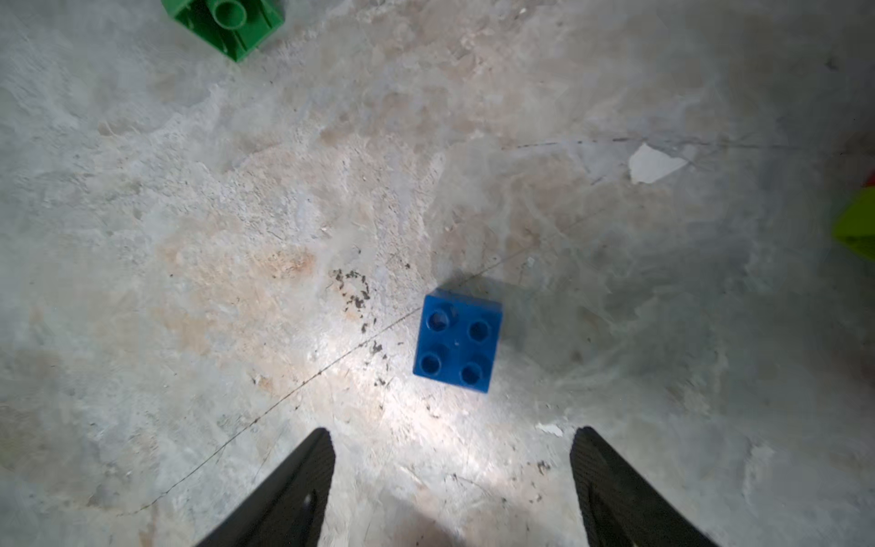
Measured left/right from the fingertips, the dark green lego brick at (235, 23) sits 95mm left.
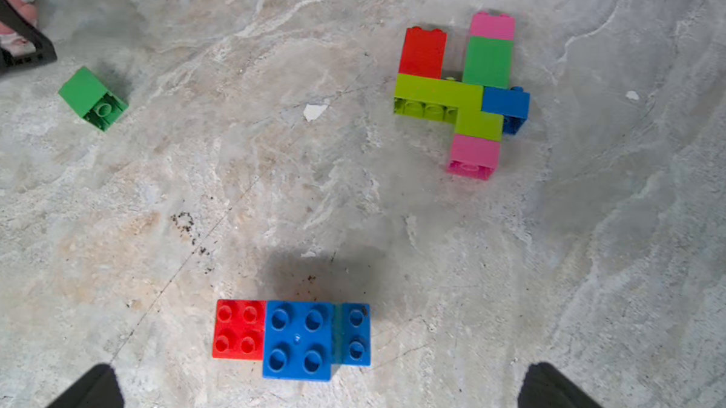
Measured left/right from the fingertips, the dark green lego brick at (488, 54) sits 136mm right.
